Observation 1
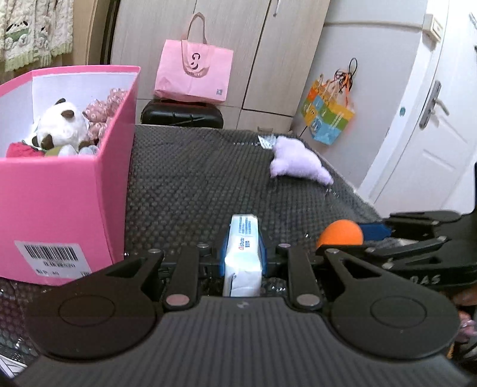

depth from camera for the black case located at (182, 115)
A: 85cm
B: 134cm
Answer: A
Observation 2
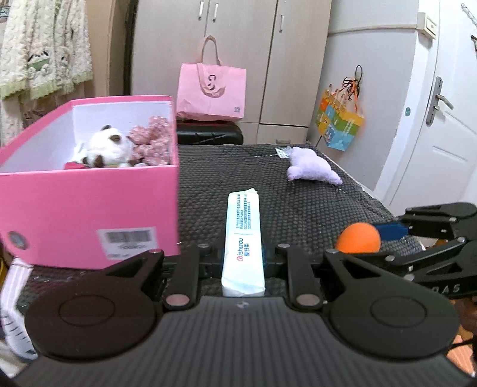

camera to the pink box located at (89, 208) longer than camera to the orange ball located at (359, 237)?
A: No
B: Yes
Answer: A
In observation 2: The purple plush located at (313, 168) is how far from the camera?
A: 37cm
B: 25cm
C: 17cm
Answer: A
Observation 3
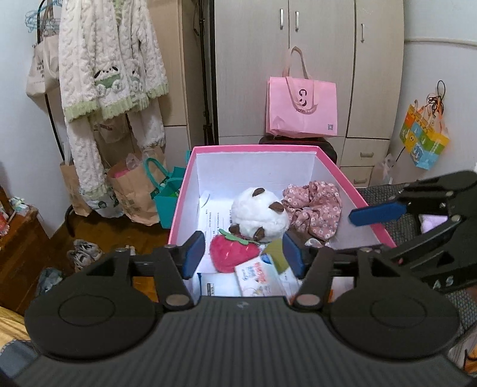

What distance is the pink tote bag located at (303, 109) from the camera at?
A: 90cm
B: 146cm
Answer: A
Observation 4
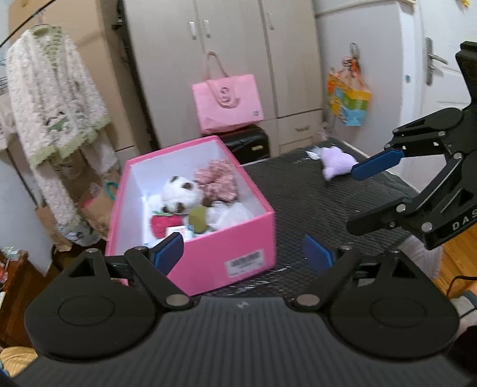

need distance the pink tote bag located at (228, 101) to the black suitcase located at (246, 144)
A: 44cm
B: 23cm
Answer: B
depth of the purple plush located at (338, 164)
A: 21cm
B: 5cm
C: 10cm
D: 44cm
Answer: D
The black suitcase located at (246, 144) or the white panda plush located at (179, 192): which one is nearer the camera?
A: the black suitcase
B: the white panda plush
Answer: B
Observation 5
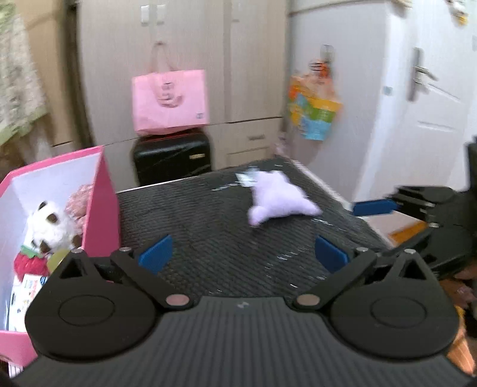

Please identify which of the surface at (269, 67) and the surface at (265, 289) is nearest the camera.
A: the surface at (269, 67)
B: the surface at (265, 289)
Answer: B
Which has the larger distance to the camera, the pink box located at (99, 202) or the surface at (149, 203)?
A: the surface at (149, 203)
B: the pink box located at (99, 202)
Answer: A
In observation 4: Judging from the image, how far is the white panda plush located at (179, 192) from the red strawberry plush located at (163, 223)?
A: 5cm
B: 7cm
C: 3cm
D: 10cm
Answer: B
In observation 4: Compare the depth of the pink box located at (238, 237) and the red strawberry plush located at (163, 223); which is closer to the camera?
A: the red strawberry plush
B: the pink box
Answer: B
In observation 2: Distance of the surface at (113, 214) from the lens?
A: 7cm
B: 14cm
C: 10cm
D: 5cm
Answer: B
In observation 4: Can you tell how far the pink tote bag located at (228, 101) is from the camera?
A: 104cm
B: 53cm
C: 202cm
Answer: A
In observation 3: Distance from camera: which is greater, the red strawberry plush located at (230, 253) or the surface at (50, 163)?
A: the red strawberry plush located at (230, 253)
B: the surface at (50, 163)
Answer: B
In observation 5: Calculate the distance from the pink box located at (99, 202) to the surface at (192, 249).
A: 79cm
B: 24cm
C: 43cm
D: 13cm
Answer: D
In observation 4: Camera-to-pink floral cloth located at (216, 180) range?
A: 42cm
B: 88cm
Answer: A
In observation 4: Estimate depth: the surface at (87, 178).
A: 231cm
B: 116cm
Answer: B
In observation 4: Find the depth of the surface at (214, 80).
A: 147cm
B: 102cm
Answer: B
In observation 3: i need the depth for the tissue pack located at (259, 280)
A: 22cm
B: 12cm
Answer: A
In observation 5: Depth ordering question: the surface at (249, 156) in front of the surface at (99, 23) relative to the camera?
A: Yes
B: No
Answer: B
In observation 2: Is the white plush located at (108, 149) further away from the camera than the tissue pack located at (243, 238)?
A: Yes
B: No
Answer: A
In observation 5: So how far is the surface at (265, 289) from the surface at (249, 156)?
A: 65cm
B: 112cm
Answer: B
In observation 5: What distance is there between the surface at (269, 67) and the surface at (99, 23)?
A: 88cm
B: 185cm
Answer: A
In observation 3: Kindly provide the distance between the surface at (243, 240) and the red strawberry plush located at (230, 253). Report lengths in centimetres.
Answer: 3cm.
